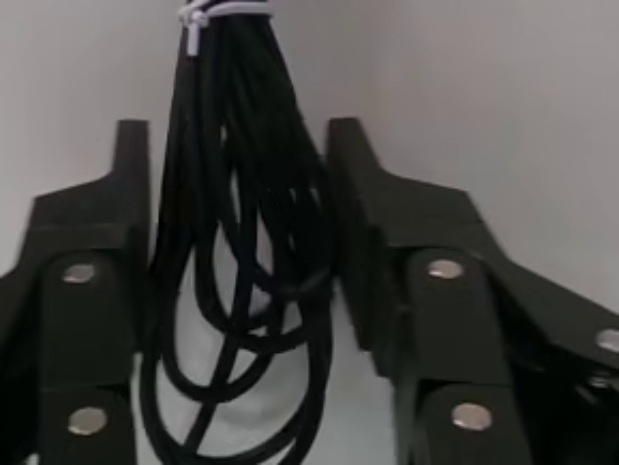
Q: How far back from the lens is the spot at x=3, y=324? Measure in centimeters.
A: The spot at x=3, y=324 sits about 10.9 centimeters away.
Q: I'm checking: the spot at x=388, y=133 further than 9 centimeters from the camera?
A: yes
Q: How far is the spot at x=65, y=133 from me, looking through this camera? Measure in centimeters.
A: Around 19.1 centimeters.
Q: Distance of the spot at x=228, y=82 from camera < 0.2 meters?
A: yes
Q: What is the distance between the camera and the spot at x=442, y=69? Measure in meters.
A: 0.180 meters.
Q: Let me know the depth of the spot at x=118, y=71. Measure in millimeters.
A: Around 188 millimeters.
